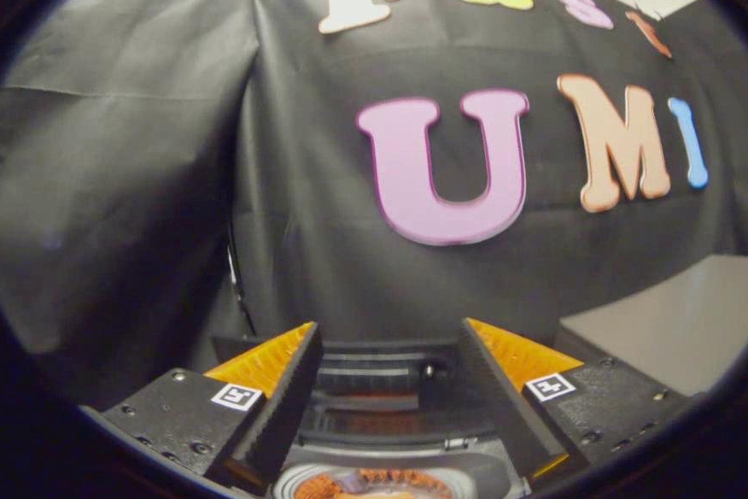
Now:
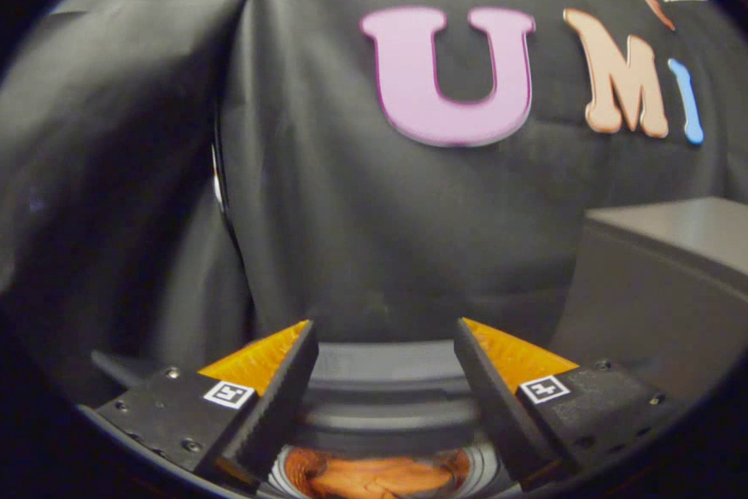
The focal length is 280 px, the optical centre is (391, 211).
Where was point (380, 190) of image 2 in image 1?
[384, 287]
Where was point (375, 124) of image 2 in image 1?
[376, 226]
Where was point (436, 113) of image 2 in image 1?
[433, 215]
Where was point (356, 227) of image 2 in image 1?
[364, 319]
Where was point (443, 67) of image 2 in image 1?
[438, 165]
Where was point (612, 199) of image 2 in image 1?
[608, 270]
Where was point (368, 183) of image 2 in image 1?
[373, 281]
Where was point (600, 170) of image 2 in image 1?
[596, 246]
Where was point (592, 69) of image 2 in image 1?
[587, 144]
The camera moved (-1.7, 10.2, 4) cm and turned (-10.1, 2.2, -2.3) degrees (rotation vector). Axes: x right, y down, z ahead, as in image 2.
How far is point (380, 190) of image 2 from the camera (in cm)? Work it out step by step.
Match in image 1: (384, 287)
Lens distortion: too large to triangulate
Depth: about 43.5 cm
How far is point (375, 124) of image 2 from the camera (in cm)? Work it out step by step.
Match in image 1: (376, 226)
Lens distortion: too large to triangulate
Depth: about 41.3 cm
